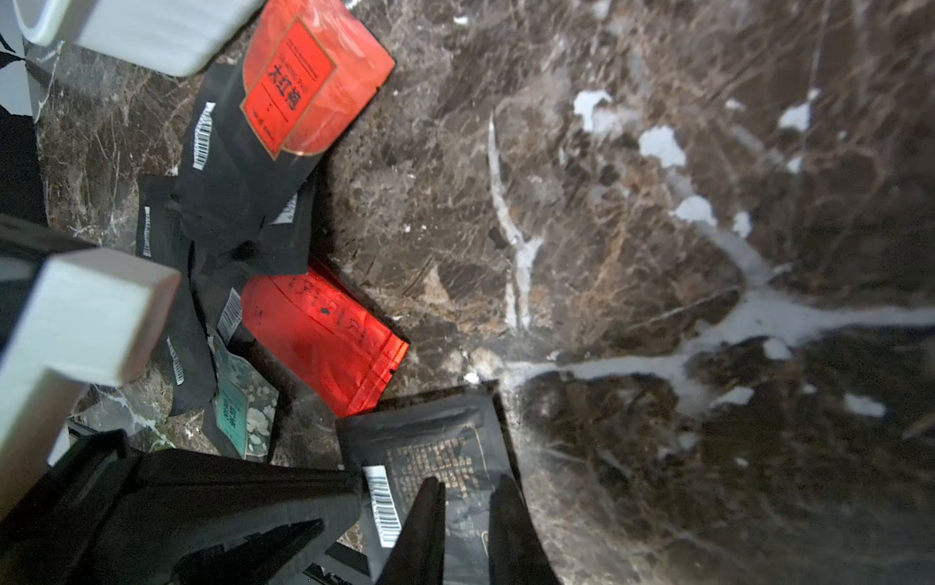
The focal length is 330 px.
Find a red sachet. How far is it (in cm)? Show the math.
Pixel: (303, 315)
Opposite edges: (260, 276), (384, 389)
Size in the image = √((384 − 260)² + (389 − 276)²) = 168 px
Physical size ≈ 8.4 cm
Depth = focal length × physical size ÷ size in the image = 330 × 8.4 ÷ 168 = 16.5 cm
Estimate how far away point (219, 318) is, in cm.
21.4
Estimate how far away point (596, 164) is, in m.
0.102
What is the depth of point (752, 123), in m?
0.084
